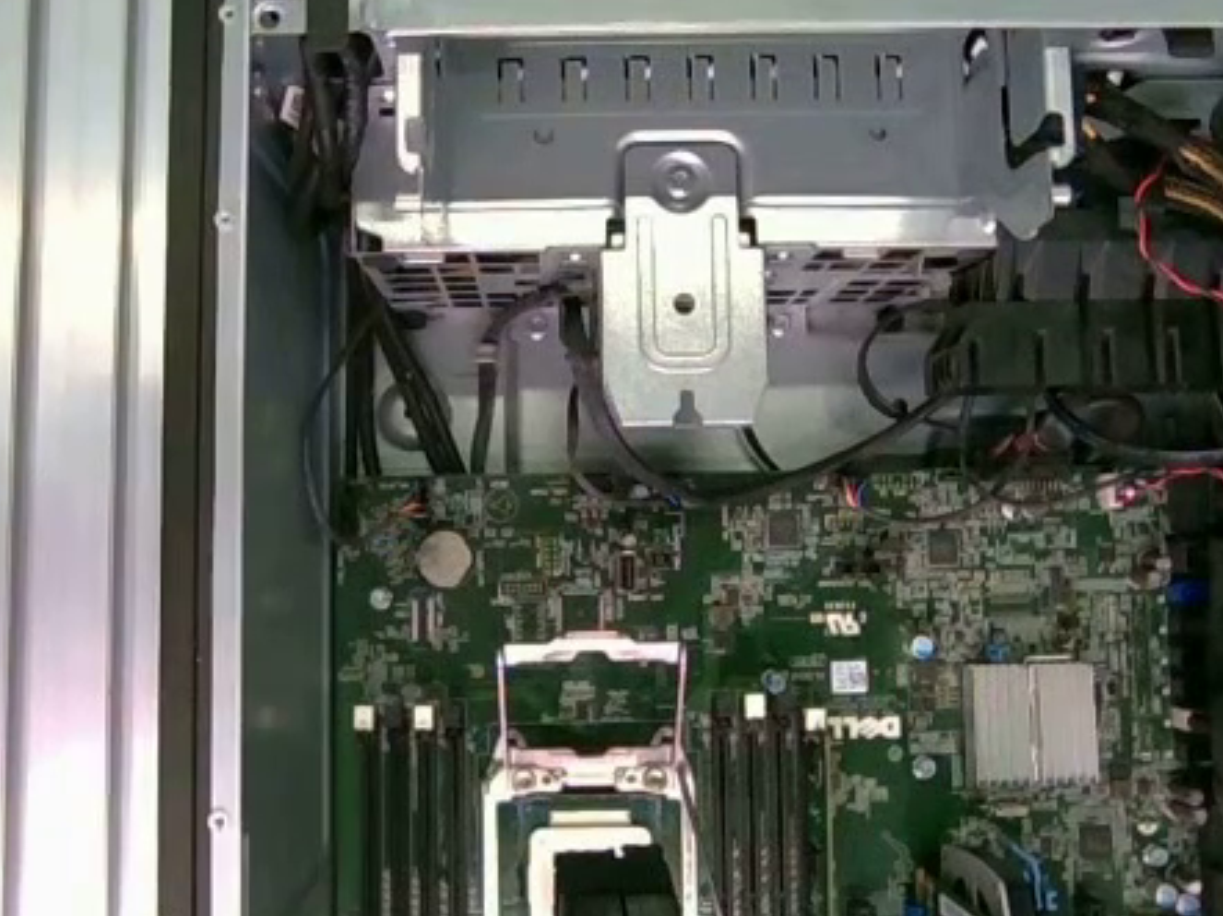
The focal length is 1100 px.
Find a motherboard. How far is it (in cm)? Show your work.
Location: (881, 715)
Edges: (333, 772), (1188, 786)
Span in the image = √((1188 - 333)² + (786 - 772)²) = 855 px
Physical span ≈ 30.6 cm
Depth = focal length × physical span / span in the image = 1100 × 30.6 / 855 = 39.4 cm
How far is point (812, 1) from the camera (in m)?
0.260
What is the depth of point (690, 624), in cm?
39.7
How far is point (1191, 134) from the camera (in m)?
0.305
